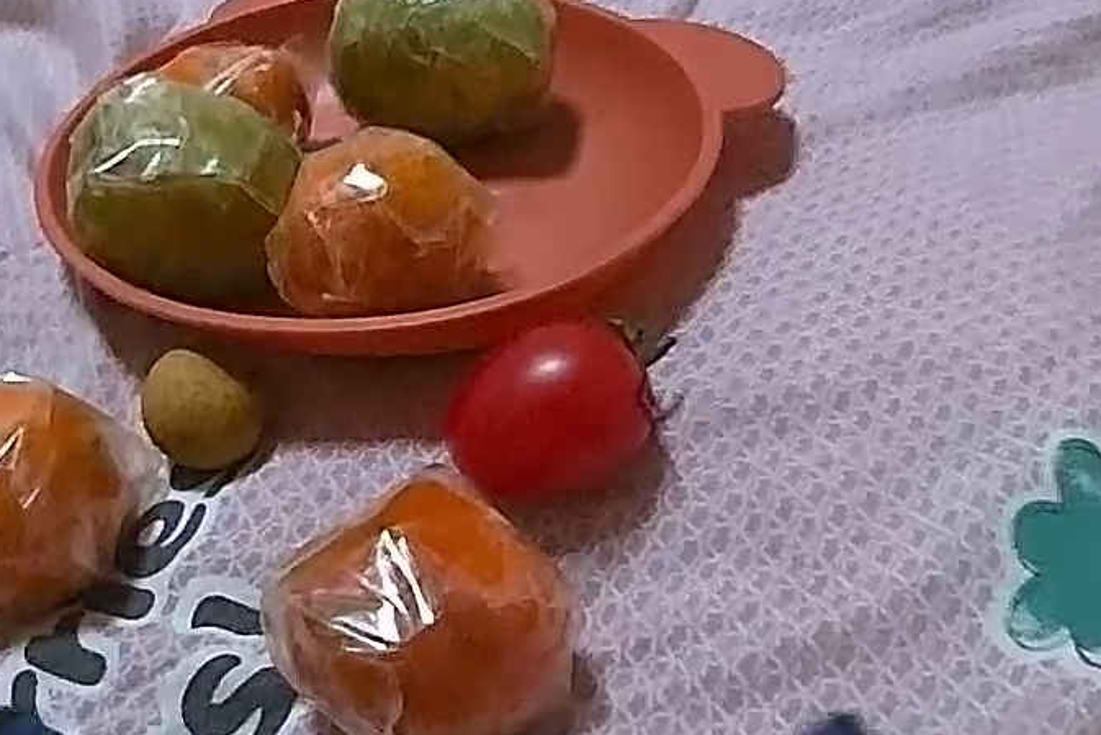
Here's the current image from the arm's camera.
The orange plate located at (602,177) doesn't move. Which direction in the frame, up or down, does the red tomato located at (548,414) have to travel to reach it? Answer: up
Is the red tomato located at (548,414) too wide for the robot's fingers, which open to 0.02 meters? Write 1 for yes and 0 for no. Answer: 1
